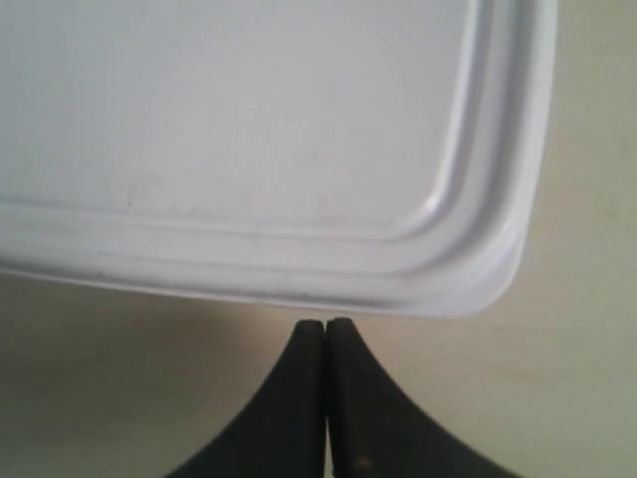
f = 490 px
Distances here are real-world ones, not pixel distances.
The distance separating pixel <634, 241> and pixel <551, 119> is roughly 4.6 centimetres.
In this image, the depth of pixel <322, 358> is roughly 9.9 centimetres.
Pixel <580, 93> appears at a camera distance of 16.3 centimetres.
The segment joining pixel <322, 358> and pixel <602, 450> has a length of 9.4 centimetres.
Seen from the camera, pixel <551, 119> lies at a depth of 16.3 centimetres.
